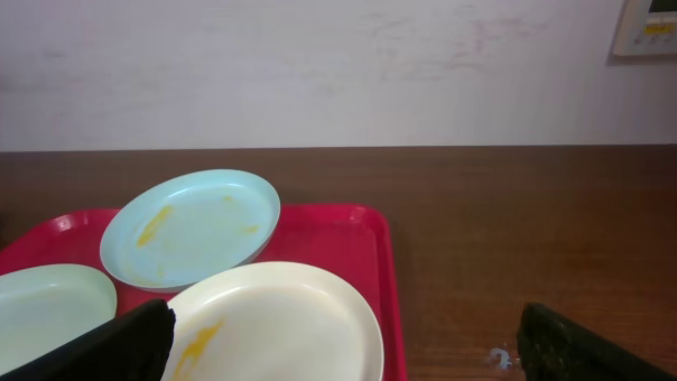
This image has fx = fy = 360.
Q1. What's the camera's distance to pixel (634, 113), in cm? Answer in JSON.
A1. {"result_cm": 54.7}

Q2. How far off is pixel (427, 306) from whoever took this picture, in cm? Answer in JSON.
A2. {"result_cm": 31.4}

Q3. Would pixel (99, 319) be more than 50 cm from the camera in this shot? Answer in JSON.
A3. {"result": false}

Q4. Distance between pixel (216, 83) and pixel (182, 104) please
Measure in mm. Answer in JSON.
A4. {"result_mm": 78}

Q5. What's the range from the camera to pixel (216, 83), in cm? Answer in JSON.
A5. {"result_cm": 59.5}

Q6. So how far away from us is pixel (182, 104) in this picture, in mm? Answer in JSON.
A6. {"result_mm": 620}

